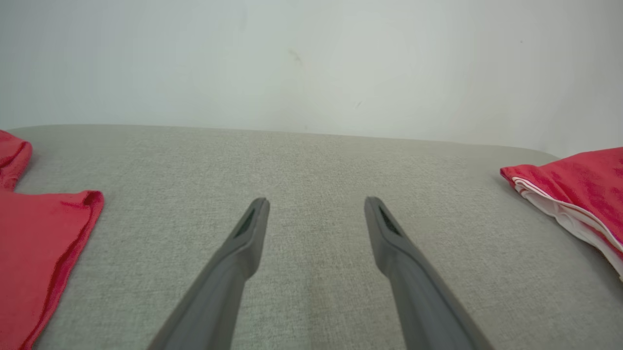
From the camera, pixel column 67, row 111 is more distant than pixel column 380, row 287 by 12 inches.
Between pixel column 543, row 324 and pixel column 356, row 184, the one lying at greater depth is pixel column 356, row 184.
Comparing pixel column 368, row 50 with pixel column 221, row 258, the nearer to the camera is pixel column 221, row 258.
